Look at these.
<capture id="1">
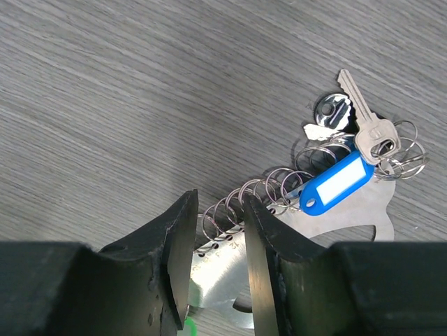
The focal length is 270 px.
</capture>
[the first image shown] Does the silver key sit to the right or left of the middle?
Right
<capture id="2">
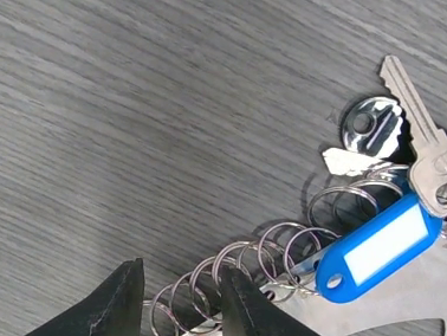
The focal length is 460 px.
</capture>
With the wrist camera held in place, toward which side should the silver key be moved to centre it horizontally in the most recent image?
Left
